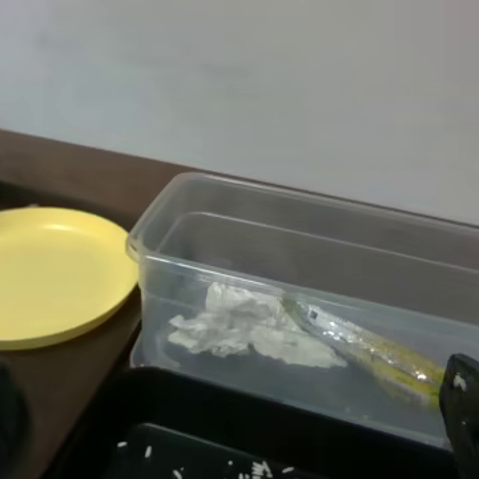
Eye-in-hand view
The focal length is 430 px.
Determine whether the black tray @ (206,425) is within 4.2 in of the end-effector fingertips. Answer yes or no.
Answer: no
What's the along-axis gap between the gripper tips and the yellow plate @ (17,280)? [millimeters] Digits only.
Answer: 242
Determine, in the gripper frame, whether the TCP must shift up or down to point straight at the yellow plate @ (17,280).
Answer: down
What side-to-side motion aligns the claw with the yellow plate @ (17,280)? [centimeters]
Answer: left: 17.2
